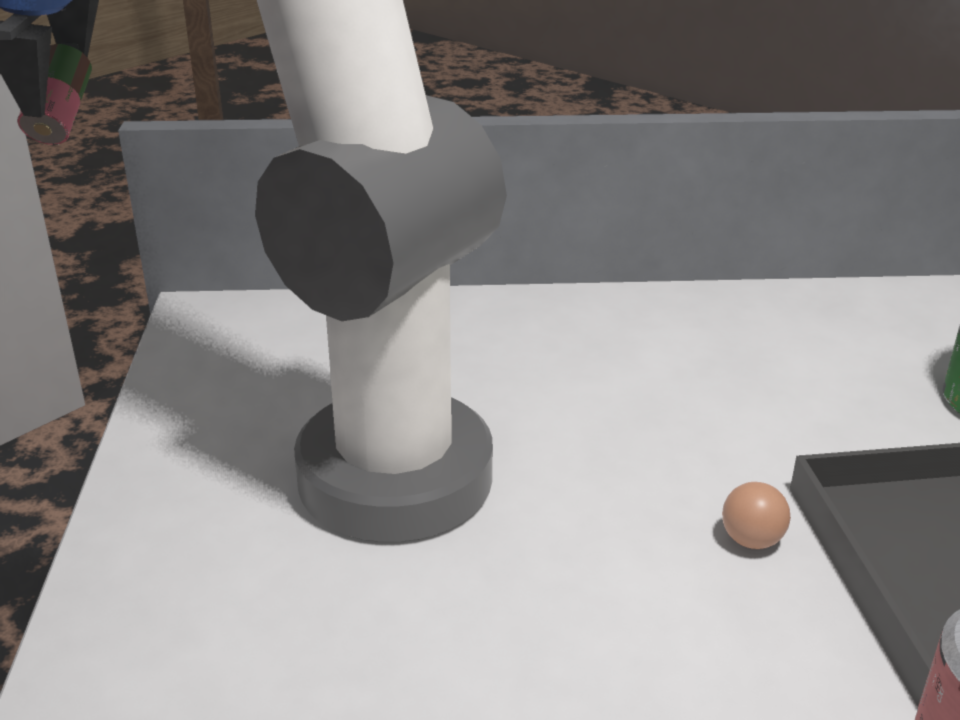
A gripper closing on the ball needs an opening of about 0.039 m.
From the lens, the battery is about 0.732 m away.
